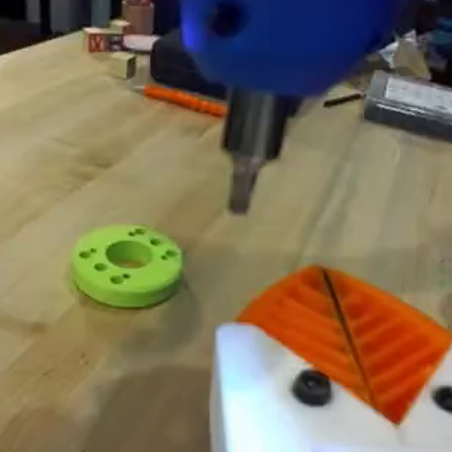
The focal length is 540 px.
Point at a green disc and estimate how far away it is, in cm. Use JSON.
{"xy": [127, 257], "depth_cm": 44.9}
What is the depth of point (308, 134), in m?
0.740
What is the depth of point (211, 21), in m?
0.082
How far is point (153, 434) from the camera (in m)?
0.324
